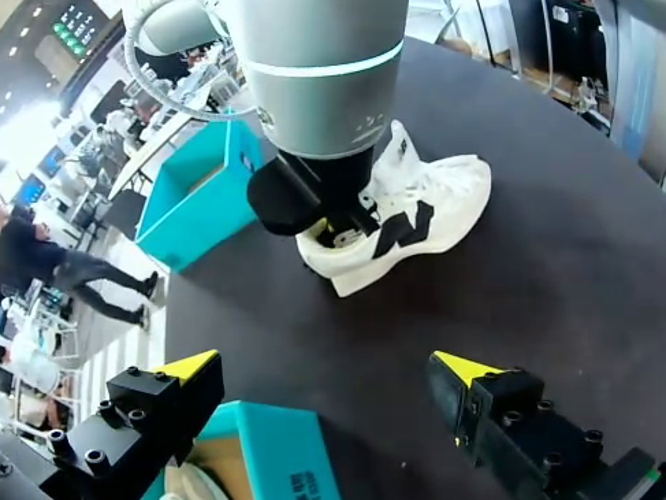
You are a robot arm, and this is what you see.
Behind the point at (528, 107), at a greater camera distance, sits the point at (174, 263), by 0.197 m.
Between the point at (249, 252) and the point at (298, 196), the one more in the foreground is the point at (298, 196).
Of the point at (170, 214) and the point at (342, 50), the one sitting further away is the point at (170, 214).
The z-distance from the camera to the point at (451, 436) is 0.251 m.
The point at (170, 214) lies at a distance from the point at (528, 107) of about 0.757 m.
The real-world distance between the point at (249, 252) and the point at (342, 50) is approximately 0.488 m.
